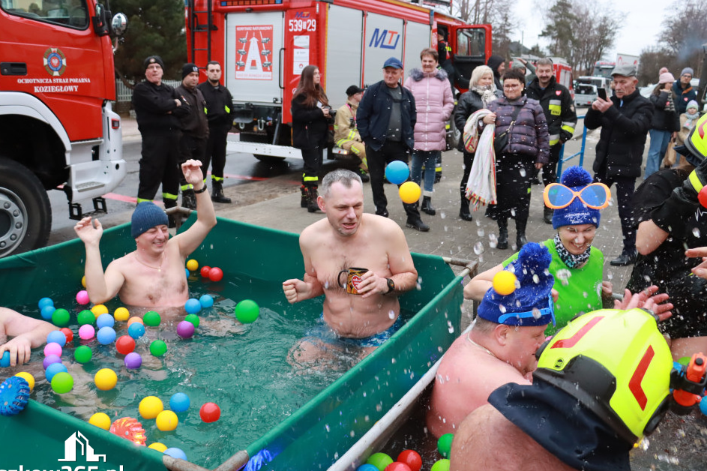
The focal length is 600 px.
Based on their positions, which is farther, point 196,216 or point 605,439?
point 196,216

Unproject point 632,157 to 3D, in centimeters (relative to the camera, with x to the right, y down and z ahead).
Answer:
(310, -87, 679)

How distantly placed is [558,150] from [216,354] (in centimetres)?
656

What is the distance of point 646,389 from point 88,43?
22.6 feet

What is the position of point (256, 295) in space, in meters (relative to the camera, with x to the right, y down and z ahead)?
(-0.91, 0.56, 5.62)

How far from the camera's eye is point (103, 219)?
333 inches

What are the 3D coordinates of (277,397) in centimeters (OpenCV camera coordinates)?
(-50, 105, 393)

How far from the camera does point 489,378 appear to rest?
8.77 ft

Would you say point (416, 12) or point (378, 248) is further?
point (416, 12)

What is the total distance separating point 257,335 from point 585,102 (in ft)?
109

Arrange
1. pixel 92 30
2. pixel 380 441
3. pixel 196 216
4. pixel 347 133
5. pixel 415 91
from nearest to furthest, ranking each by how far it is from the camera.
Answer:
1. pixel 380 441
2. pixel 196 216
3. pixel 92 30
4. pixel 415 91
5. pixel 347 133

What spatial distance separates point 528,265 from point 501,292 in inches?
8.6

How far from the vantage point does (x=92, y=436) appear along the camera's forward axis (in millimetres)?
2066

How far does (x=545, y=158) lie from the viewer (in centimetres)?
729

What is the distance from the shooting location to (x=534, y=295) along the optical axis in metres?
2.66

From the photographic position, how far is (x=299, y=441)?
7.57 ft

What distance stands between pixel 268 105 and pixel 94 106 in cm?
488

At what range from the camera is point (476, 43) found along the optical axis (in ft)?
51.8

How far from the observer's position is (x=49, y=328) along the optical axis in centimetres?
422

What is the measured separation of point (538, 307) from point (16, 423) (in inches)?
86.5

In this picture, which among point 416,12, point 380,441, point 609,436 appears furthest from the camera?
point 416,12

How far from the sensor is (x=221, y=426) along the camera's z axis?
11.8 feet
